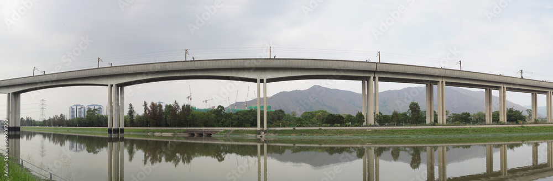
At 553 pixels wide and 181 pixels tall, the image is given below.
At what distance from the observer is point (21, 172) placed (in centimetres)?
1195

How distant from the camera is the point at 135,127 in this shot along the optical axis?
6341 centimetres

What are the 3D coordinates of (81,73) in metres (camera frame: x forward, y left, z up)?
(48.66, 31.32, 2.80)

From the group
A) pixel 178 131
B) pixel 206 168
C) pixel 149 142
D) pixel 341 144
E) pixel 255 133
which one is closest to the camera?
pixel 206 168

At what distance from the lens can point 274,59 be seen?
41625 mm

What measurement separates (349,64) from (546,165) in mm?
28268

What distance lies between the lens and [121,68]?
4603 centimetres

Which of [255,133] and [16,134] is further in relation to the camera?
[16,134]

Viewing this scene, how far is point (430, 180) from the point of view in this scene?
1273cm

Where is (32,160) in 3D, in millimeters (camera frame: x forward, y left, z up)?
(19484, 15708, -4536)

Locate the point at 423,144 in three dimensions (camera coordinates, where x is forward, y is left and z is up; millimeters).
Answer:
(28281, -13763, -5035)

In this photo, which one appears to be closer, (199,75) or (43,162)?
(43,162)

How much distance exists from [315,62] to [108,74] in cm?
3189

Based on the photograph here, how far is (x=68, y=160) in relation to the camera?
1950cm

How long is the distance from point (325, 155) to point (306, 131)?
63.1ft

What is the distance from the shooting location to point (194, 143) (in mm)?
32906

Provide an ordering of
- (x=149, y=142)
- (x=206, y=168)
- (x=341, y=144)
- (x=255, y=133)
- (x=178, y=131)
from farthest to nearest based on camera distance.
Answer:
(x=178, y=131) → (x=255, y=133) → (x=149, y=142) → (x=341, y=144) → (x=206, y=168)

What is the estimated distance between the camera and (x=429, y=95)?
5262 cm

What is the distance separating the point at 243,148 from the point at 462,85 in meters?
46.9

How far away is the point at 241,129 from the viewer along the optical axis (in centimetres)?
4428

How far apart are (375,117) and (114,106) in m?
40.3

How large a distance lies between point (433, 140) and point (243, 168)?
83.6 feet

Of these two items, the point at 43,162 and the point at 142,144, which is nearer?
the point at 43,162
